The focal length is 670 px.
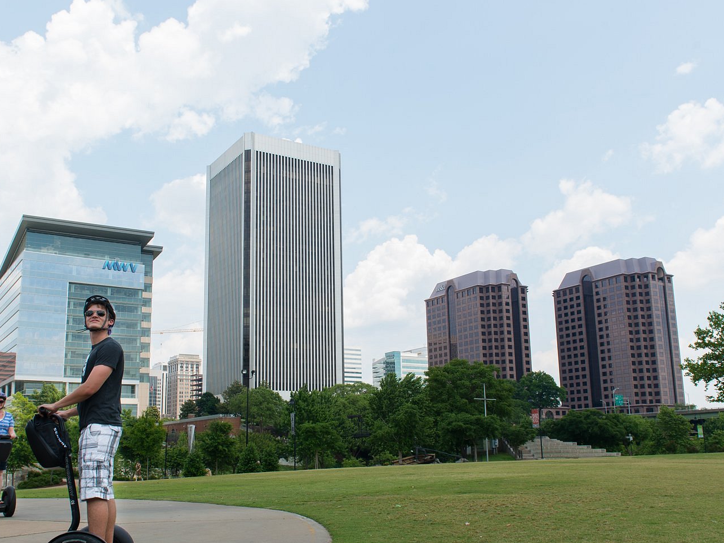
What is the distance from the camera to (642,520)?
854cm

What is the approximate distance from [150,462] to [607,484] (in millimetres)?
39088

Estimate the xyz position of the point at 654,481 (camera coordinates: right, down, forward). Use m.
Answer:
(6.29, 4.56, 14.74)

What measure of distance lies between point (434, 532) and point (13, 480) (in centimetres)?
3640

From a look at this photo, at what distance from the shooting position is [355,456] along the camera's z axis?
77.0 metres

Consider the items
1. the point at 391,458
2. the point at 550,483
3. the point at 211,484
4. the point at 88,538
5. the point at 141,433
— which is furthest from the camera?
the point at 391,458

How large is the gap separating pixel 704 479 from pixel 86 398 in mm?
15080

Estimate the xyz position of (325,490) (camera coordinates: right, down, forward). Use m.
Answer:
(-0.85, 5.05, 15.19)

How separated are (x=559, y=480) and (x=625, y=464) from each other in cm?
1088

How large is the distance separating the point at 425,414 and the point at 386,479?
52.1m

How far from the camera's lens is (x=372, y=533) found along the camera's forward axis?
8135 mm

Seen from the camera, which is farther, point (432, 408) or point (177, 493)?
point (432, 408)

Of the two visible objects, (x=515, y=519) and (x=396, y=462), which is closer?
(x=515, y=519)

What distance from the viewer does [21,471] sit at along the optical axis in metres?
46.5

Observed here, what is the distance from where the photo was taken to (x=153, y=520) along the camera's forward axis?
10.6 meters

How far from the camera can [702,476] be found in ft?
55.4

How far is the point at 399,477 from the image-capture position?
64.6 feet

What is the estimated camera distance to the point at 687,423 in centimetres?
6808

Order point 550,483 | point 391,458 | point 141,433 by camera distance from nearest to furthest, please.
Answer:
point 550,483
point 141,433
point 391,458

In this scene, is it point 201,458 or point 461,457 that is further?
point 461,457

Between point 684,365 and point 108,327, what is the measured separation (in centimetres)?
5947

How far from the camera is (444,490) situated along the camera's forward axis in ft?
45.4

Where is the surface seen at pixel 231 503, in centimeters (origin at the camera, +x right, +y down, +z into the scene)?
(-263, 470, 1328)
